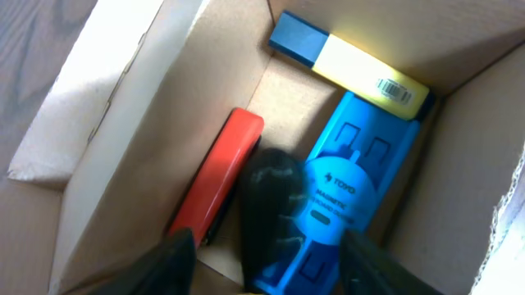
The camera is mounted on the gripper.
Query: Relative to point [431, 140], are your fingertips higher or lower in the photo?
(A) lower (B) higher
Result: A
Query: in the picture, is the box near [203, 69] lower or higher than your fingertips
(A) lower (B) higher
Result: B
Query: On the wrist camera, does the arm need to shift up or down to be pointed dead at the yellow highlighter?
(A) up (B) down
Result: A
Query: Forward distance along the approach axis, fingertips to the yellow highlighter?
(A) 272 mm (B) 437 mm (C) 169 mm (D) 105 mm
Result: D
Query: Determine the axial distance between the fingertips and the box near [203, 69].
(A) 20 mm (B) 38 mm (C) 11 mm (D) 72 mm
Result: D
